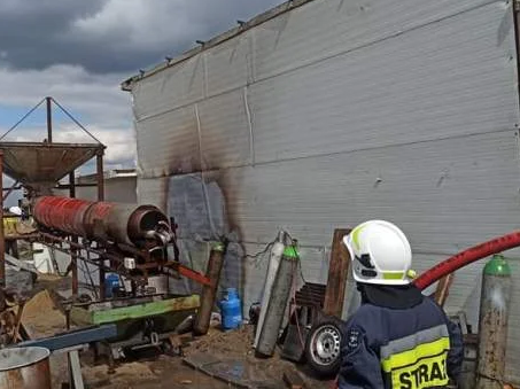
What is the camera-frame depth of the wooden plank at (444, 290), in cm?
650.4
